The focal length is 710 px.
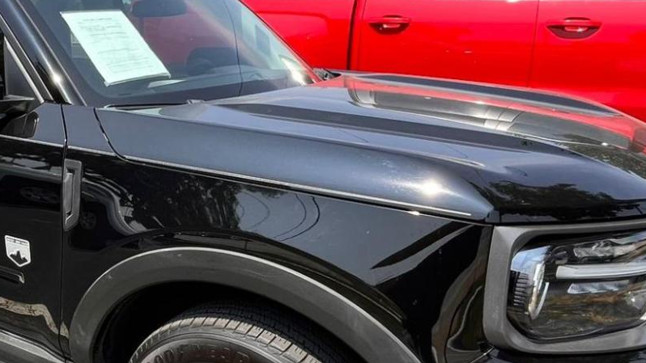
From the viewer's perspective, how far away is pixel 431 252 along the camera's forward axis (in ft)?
5.37

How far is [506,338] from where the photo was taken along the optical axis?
165cm

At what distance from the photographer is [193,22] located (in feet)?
9.23

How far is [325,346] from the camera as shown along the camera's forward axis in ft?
5.99

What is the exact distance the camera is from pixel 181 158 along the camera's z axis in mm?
1860

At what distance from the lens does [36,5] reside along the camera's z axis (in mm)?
2254

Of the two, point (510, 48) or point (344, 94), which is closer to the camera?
point (344, 94)

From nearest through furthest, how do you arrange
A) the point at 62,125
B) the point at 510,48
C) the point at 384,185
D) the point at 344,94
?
the point at 384,185
the point at 62,125
the point at 344,94
the point at 510,48

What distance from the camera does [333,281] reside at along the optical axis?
1.71 m

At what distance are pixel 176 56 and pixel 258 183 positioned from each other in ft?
3.19

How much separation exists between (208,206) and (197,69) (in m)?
0.92

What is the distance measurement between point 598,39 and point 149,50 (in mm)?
3110

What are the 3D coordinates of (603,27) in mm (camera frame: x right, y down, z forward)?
(1553, -878, 4668)

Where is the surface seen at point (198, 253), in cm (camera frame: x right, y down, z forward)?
(-32, 19, 181)

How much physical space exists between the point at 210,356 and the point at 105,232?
47 centimetres

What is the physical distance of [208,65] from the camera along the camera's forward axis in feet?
8.68

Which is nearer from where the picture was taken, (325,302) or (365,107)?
(325,302)

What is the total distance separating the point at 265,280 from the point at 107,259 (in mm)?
513

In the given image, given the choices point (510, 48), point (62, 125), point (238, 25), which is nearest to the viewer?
point (62, 125)

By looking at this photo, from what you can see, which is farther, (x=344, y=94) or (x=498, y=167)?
(x=344, y=94)

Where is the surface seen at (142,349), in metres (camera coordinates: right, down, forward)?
(-0.52, 0.49, 1.99)

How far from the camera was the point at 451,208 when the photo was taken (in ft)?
5.36

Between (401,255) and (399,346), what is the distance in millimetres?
211
